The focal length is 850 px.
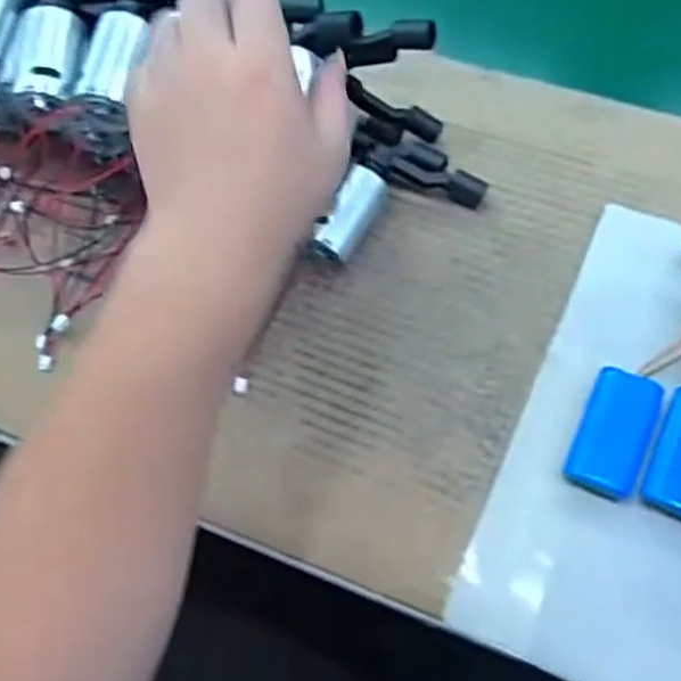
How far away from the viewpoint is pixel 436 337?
51.0 cm

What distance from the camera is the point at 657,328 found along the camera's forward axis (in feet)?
1.580

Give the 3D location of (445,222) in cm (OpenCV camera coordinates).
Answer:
(6.8, -7.7, 54.3)

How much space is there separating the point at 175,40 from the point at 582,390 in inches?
11.23

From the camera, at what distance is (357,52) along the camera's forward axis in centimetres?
49.5

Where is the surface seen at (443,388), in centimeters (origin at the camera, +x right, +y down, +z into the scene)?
(6.1, 2.7, 49.6)

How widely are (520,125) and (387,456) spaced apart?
0.807 feet

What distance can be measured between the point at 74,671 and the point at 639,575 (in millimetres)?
279

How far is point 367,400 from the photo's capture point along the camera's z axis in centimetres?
49.8

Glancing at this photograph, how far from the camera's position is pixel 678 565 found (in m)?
0.442

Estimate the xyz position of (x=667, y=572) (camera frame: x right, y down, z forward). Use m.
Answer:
(0.170, 0.119, 0.442)

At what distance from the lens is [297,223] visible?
0.374 m

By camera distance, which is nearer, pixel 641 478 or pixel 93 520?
pixel 93 520

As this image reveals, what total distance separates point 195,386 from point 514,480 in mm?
194

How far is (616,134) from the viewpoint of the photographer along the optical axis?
555 mm

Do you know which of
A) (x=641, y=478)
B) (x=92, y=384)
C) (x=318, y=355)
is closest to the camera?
(x=92, y=384)

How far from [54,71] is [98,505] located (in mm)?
256

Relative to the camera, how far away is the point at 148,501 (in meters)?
0.359

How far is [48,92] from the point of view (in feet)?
1.551

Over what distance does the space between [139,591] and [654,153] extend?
415 mm

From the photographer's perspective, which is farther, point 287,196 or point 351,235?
point 351,235

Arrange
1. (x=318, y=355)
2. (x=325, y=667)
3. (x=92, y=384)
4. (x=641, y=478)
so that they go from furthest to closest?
(x=325, y=667), (x=318, y=355), (x=641, y=478), (x=92, y=384)

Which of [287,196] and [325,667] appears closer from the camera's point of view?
[287,196]
